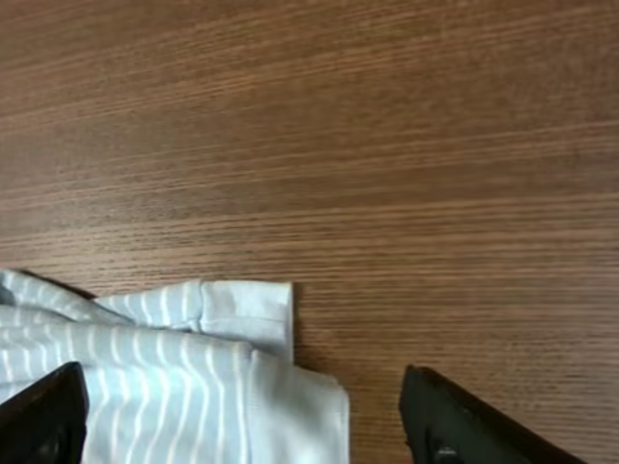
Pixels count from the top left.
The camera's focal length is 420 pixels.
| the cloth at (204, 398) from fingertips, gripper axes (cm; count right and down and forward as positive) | (-2.0, 5.9, 5.2) |
